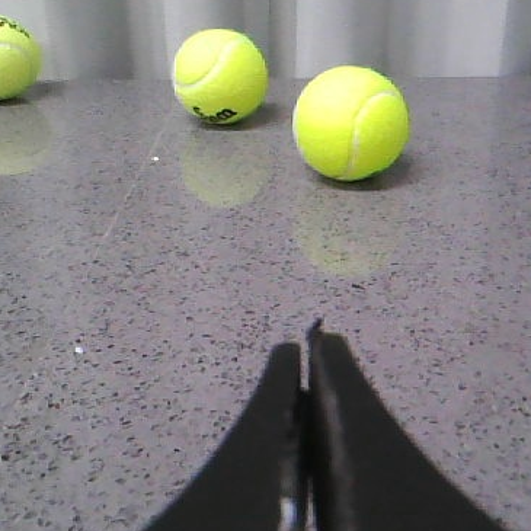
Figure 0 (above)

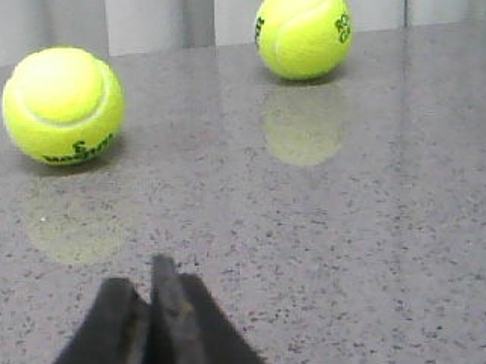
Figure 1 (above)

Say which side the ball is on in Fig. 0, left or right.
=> right
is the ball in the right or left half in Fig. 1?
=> left
